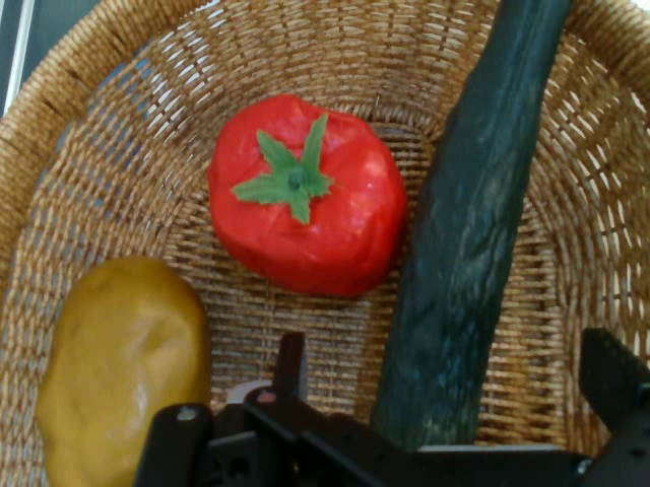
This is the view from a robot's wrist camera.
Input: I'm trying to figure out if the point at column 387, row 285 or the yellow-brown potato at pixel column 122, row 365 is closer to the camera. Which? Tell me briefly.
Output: The yellow-brown potato at pixel column 122, row 365 is closest.
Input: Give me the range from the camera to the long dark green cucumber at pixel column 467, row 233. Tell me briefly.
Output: Close to 19.7 cm.
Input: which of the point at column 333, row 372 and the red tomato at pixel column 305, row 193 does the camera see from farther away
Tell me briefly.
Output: The point at column 333, row 372 is the more distant one.
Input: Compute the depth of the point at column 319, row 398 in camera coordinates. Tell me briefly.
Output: The camera is 25.3 cm from the point at column 319, row 398.
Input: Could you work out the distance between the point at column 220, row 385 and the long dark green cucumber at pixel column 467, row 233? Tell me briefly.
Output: Estimated: 12.7 cm.
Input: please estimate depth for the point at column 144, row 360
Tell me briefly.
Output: About 21.5 cm.
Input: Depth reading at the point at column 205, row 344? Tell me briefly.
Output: Looks like 23.1 cm.
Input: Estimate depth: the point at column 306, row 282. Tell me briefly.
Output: The point at column 306, row 282 sits about 22.3 cm away.
